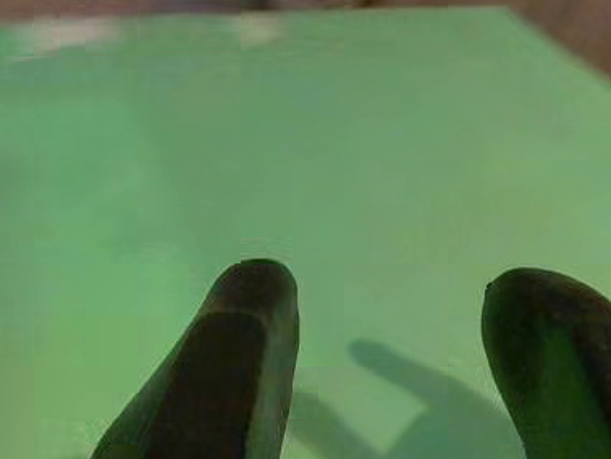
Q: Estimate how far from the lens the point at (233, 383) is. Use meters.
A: 0.068 m
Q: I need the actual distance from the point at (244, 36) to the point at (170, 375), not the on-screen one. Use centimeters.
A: 33.7 cm
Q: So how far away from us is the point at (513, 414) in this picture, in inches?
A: 3.6 in
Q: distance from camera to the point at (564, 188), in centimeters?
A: 34.7 cm
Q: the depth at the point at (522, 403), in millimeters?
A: 87 mm
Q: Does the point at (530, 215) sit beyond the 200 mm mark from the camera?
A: Yes
